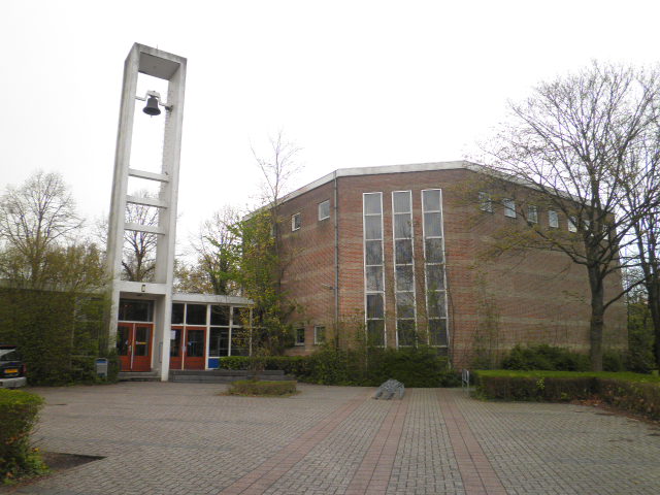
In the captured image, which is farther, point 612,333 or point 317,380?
point 612,333

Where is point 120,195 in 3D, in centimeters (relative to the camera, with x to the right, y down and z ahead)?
(-907, -225, 2225)

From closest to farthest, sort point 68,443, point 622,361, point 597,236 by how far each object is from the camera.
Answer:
point 68,443 → point 597,236 → point 622,361

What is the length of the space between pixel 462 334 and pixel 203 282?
20.9 metres

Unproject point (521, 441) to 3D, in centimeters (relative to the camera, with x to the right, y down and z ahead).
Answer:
(341, 347, 918)

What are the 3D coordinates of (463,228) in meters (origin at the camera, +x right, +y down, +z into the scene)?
(6.00, -0.86, 23.14)

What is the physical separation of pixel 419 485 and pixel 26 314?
1685 centimetres

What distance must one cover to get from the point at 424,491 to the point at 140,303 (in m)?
20.5

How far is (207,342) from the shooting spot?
1004 inches

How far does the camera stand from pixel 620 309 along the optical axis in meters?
29.7

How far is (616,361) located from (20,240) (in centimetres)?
2963

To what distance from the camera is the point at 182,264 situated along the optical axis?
38969mm

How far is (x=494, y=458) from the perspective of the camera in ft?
25.8

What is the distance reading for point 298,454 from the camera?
26.5 feet

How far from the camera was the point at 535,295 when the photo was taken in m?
24.6

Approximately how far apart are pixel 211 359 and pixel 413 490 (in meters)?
20.8

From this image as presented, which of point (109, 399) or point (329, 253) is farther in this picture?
point (329, 253)

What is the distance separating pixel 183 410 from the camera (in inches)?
511

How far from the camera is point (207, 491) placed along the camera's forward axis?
6.00m

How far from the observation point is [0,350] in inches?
658

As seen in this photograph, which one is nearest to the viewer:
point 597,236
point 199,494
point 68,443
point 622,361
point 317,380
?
point 199,494

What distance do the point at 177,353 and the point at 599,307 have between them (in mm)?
18383

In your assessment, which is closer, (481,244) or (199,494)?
(199,494)
